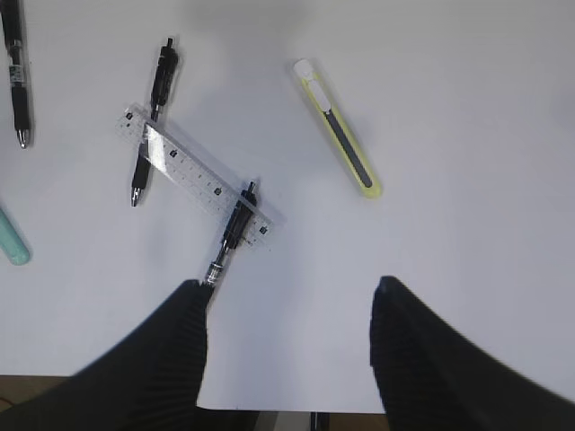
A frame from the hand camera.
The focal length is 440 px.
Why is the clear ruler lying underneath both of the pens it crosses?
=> It isn't; it lies on top of them.
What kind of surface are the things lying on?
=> A plain white tabletop
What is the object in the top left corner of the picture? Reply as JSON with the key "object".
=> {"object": "black pen"}
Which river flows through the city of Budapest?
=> The Danube
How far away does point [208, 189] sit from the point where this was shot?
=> Around 36.6 centimetres.
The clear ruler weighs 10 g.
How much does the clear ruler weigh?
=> The clear ruler weighs 10 g.
